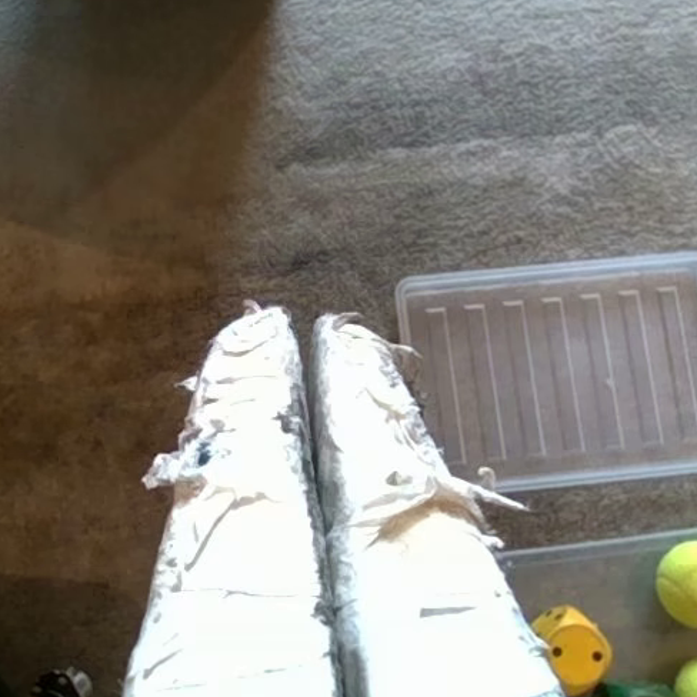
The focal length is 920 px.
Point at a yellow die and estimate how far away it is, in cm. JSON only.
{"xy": [583, 640], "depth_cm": 67.0}
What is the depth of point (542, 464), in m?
0.736
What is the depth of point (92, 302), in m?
0.759
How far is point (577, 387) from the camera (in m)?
0.745
